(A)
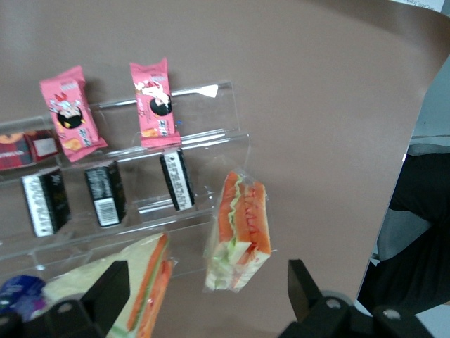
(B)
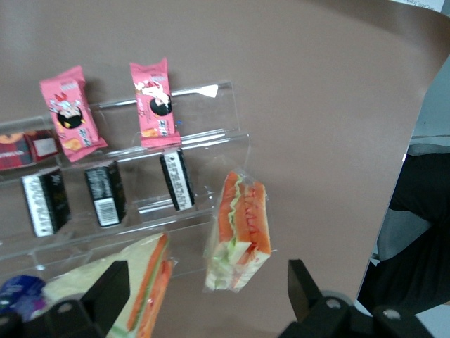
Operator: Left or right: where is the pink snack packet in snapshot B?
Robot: Left
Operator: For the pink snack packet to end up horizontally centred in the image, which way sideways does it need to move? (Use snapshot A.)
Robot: Right
